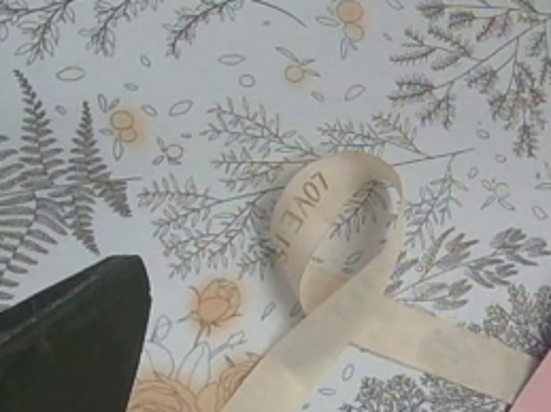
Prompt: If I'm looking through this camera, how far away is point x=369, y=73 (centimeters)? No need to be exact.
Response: 39

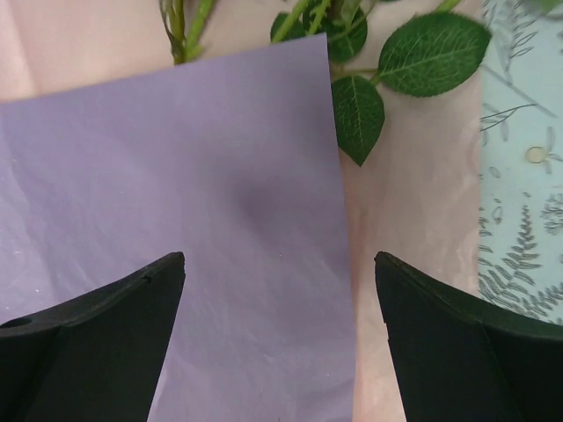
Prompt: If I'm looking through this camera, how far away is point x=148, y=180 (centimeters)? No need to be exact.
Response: 23

